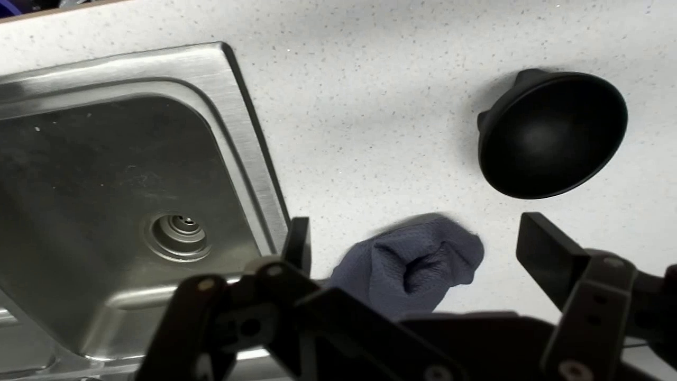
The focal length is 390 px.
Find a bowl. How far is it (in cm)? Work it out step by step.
Location: (552, 135)
Edges: (479, 133), (625, 133)
Size in the image = 625 - 479 = 146 px
True size ≈ 12.6 cm
Depth = focal length * true size / size in the image = 390 * 12.6 / 146 = 33.7 cm
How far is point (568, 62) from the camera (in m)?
0.354
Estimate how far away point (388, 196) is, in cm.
43.9
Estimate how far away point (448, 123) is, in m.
0.386
